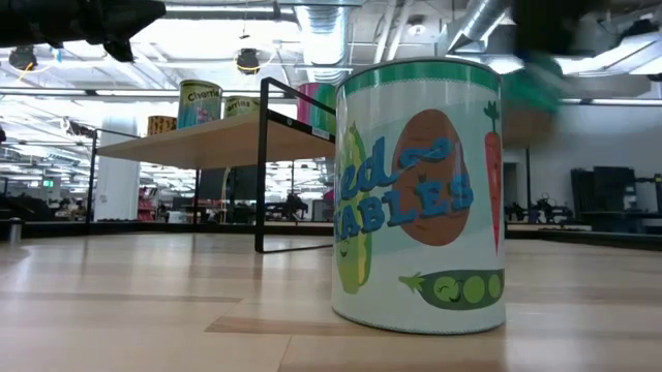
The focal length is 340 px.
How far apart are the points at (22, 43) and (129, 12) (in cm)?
13.4
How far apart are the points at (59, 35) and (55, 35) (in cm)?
0.4
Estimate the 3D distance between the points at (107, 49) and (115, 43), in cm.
2.8
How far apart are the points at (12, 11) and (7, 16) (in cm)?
0.7
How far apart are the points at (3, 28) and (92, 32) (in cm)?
8.6
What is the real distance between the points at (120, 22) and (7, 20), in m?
0.116
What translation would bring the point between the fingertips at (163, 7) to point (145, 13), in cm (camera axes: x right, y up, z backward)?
-1.7, -1.5, 1.4
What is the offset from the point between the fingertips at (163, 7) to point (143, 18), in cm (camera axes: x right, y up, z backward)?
-2.0, -2.0, 1.3
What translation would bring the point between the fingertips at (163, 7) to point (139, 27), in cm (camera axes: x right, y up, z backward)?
-3.3, -2.6, -0.1
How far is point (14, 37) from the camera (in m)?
0.402
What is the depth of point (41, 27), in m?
0.397
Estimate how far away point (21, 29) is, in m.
0.396
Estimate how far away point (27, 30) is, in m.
0.399
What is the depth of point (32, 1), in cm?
39.0
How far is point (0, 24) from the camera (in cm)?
38.8
